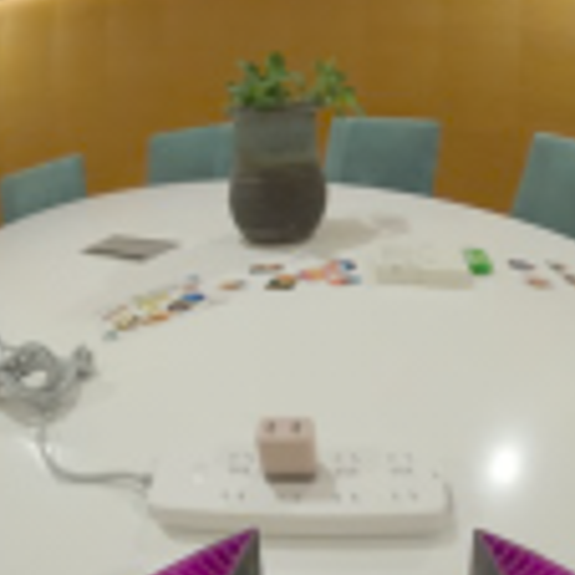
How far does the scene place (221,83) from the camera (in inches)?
119.16

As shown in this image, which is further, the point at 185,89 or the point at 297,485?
the point at 185,89

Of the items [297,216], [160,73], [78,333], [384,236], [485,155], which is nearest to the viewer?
[78,333]

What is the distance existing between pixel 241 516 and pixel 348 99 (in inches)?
31.38

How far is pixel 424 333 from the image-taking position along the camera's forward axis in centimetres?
54.6

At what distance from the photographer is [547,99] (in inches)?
81.90

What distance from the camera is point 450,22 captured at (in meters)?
2.273

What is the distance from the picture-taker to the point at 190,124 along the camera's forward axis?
3128 mm

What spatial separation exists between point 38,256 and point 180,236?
0.462 metres

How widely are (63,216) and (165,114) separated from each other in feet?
5.841

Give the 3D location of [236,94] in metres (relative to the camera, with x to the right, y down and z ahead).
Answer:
(-0.106, -0.358, 0.764)

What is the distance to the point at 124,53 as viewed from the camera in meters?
2.827

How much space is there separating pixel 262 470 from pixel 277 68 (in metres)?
0.730

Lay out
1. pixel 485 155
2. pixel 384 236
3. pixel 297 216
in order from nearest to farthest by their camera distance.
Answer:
pixel 297 216 → pixel 384 236 → pixel 485 155

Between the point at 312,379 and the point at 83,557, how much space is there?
30.2cm

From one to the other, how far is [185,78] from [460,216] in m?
2.678

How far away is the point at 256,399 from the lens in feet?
1.495

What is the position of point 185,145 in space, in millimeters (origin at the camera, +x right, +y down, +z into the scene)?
(-474, -650, 1907)

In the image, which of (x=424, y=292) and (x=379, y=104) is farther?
(x=379, y=104)

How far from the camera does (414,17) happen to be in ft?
7.844

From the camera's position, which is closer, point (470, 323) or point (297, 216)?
point (470, 323)

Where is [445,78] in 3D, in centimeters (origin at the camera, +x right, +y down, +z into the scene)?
(89.7, -134.9, 244.6)

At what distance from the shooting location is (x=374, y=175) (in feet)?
5.676
